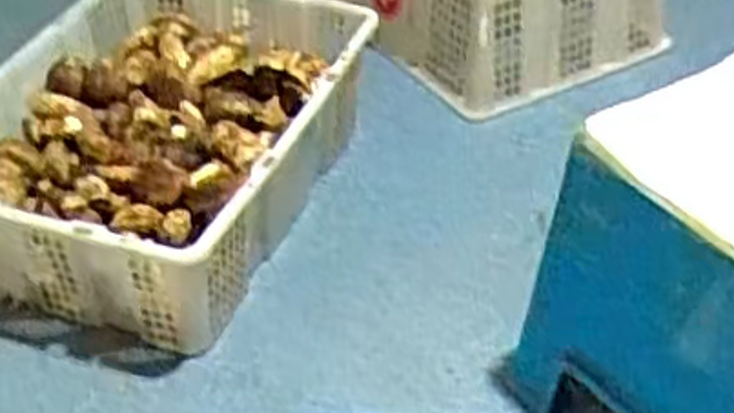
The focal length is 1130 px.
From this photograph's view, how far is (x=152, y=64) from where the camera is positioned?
4.309 feet

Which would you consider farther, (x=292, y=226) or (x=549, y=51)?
(x=549, y=51)

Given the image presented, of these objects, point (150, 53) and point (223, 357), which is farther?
point (150, 53)

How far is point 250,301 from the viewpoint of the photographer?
1.138m

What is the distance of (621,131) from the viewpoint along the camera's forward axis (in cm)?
96.8

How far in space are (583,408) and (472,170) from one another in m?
0.420

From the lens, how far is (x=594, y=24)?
1.482 meters

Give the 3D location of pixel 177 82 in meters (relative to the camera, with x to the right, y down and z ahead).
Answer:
(-0.204, -0.133, 1.218)

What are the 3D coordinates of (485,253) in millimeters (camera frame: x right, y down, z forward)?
(129, 52, 1231)

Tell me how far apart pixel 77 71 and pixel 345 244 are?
345mm

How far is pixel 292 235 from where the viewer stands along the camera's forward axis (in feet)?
4.011

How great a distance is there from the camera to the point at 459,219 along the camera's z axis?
50.28 inches

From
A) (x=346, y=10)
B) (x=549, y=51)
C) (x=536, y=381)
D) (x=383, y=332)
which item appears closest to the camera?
(x=536, y=381)

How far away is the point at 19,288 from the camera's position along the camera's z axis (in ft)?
3.701

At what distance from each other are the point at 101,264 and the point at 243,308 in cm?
15.4

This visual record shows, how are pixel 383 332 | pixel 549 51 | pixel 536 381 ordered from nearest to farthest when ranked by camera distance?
pixel 536 381 < pixel 383 332 < pixel 549 51

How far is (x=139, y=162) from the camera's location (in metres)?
1.157

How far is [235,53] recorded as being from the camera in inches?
50.68

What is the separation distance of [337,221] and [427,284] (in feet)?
0.414

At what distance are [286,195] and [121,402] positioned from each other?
303mm

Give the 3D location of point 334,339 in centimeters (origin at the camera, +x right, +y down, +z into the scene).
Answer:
(-3.2, 13.2, 112.9)

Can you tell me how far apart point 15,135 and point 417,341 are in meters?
0.464
